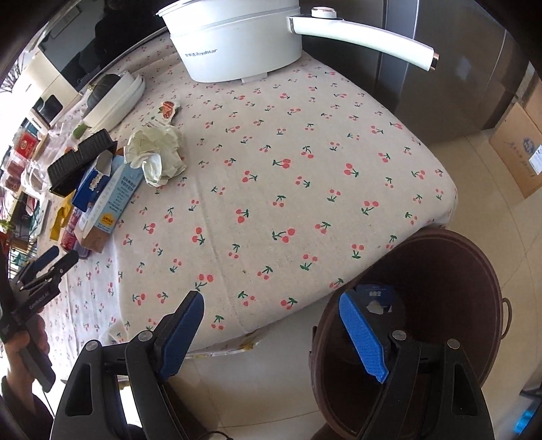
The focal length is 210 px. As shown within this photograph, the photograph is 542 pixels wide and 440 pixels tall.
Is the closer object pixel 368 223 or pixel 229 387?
pixel 368 223

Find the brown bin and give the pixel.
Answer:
(474, 271)

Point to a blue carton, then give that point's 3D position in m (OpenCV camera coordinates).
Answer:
[376,293], at (0.228, 0.121, 0.407)

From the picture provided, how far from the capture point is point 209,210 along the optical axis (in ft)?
0.611

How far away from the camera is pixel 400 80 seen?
0.232 meters

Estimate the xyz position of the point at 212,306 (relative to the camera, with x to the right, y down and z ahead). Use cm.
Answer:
(-4.7, 5.4, 15.5)

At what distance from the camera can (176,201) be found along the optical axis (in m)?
0.197

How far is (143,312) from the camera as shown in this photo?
162 millimetres

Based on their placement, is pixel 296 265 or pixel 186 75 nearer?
pixel 296 265

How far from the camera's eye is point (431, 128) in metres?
0.367

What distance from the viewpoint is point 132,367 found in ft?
0.162

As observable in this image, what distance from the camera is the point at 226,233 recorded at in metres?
0.176

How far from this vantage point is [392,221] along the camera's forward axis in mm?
154

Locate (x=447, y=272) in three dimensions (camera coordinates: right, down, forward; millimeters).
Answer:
(244, 48, 212)

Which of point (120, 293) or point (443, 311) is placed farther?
point (443, 311)

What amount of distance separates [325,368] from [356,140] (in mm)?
229

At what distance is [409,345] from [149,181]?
243 mm

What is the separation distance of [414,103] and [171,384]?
3.002ft

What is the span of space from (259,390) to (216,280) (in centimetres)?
40.9
